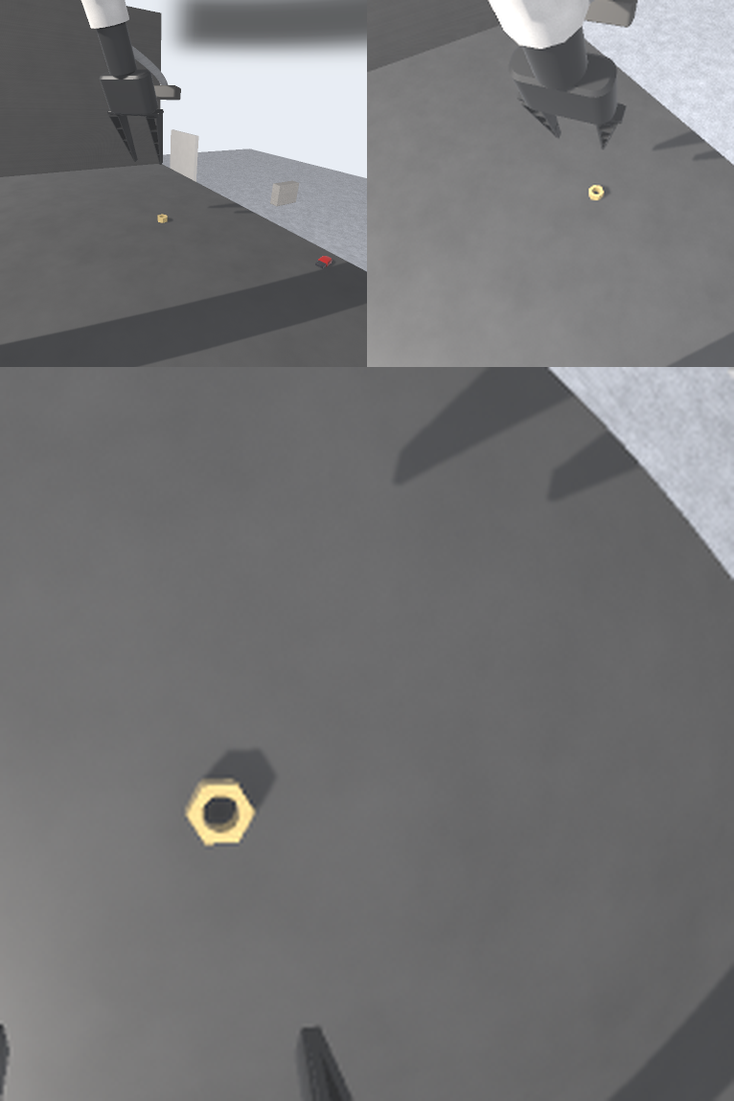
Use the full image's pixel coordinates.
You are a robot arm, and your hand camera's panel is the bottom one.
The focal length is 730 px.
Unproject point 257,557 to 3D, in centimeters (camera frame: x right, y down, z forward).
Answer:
(-3.5, -5.9, 23.6)

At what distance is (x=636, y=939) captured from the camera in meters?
0.30

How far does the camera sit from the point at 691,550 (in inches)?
11.46

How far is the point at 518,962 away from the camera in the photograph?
0.936 ft

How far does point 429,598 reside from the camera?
0.26 metres

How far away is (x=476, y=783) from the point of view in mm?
269

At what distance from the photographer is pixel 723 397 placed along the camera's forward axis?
1359mm

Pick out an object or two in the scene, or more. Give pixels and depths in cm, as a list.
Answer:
- nut [222,831]: 23.4 cm

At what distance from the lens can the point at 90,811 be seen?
228mm

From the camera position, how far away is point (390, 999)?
270mm
